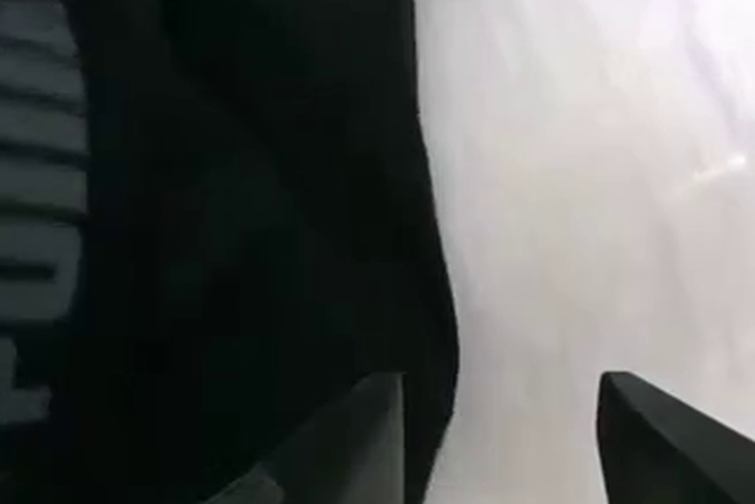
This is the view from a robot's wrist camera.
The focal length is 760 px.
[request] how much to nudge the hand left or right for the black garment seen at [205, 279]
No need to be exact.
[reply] For the black garment seen at [205, 279]: 6 centimeters to the left.
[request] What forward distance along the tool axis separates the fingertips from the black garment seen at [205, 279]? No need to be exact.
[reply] Approx. 7 centimeters.
